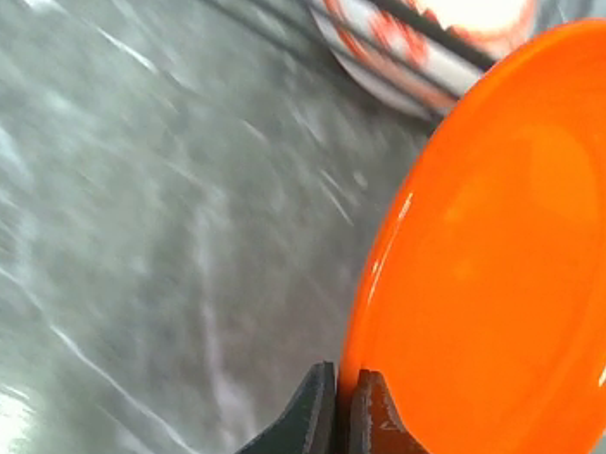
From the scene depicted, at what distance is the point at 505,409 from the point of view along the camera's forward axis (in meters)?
0.20

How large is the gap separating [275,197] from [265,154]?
0.02m

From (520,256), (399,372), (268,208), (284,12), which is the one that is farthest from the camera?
(284,12)

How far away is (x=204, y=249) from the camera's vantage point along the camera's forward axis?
0.996ft

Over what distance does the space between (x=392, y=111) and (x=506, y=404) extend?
0.19 metres

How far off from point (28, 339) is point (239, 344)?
83 mm

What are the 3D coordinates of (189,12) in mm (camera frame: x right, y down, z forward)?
(-51, -97, 330)

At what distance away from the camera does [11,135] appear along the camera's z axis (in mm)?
293

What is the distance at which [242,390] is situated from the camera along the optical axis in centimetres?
29.3

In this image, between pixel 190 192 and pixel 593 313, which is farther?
pixel 190 192

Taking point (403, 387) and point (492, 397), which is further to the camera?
point (492, 397)

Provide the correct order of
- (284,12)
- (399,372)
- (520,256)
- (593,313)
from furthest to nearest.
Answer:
1. (284,12)
2. (593,313)
3. (520,256)
4. (399,372)

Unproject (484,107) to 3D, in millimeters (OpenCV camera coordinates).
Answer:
(39, -26, 147)

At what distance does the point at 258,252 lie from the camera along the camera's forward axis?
0.31 m

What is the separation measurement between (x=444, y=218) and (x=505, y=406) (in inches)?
2.74

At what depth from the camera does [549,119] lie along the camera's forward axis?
176 millimetres

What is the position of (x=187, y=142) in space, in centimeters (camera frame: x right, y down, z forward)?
(-5.0, -3.7, 31.4)

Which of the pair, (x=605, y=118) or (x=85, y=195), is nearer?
(x=605, y=118)

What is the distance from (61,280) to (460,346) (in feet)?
0.57

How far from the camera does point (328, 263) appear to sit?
12.57 inches

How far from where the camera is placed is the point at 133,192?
30.1 centimetres

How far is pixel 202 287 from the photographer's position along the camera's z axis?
0.30 metres
